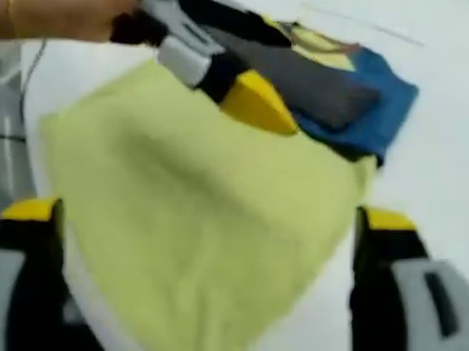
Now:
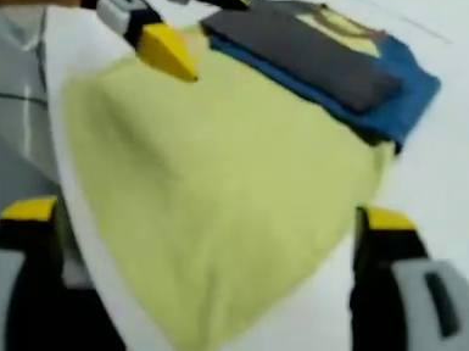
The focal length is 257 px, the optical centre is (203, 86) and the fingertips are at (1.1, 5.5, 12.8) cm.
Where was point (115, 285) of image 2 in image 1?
[106, 317]
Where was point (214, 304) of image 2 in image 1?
[209, 321]
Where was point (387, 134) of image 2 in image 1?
[368, 149]
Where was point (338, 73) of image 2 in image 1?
[312, 92]
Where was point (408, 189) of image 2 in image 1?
[395, 198]
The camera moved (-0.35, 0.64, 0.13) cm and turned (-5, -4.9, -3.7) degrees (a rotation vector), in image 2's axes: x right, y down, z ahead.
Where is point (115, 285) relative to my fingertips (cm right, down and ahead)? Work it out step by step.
In image 1: (106, 317)
Lens distortion: too large to triangulate
Depth ≈ 14.2 cm
Right of the camera ≈ -6.7 cm
Down from the camera ≈ 15.1 cm
Offset = (right, down, depth) − fingertips = (-6.7, 15.1, 14.2) − (1.1, 5.5, 12.8) = (-7.8, 9.6, 1.4) cm
Between the fingers? no
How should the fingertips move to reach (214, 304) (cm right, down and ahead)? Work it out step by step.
In image 1: (209, 321)
Lens distortion: too large to triangulate
Depth ≈ 12.6 cm
Right of the camera ≈ 0.7 cm
Down from the camera ≈ 14.6 cm
Offset = (right, down, depth) − fingertips = (0.7, 14.6, 12.6) − (1.1, 5.5, 12.8) = (-0.4, 9.1, -0.2) cm
Between the fingers? no
